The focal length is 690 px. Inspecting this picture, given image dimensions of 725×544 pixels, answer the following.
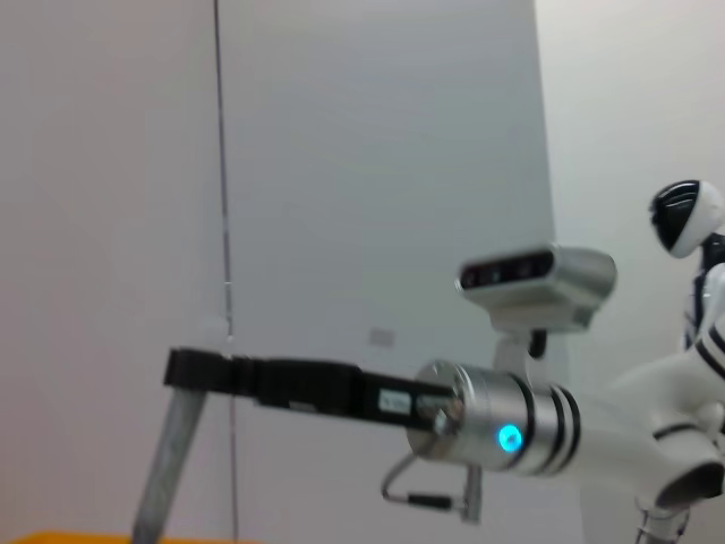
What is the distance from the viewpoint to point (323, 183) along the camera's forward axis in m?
0.845

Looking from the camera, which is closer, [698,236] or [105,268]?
[105,268]

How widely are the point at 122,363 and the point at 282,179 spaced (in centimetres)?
30.8

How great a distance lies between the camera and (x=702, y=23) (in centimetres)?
221.3

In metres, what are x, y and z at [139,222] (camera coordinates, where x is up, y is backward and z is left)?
(0.054, -0.718, 0.223)

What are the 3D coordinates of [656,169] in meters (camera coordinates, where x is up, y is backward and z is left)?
(0.341, -2.240, -0.969)

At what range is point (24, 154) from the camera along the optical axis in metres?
0.577

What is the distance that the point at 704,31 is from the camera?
2210 mm

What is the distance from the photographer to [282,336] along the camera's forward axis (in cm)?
84.1

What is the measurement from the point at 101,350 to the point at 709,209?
68.30 inches

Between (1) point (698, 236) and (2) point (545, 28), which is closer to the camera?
(1) point (698, 236)

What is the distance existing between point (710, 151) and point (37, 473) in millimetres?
2210

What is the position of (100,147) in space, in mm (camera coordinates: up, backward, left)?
(122, -667, 244)

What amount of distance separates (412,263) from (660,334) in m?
1.827

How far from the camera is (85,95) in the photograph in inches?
25.75

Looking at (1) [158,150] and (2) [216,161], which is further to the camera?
(2) [216,161]

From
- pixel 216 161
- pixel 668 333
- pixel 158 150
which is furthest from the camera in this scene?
pixel 668 333

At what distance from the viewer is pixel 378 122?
832 millimetres

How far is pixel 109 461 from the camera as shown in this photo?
0.646 meters

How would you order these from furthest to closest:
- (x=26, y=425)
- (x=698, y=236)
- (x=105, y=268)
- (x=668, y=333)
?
1. (x=668, y=333)
2. (x=698, y=236)
3. (x=105, y=268)
4. (x=26, y=425)

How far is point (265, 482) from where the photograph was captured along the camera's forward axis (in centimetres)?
83.2

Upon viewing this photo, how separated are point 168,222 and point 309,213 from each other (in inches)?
6.77

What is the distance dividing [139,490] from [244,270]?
29.3 centimetres
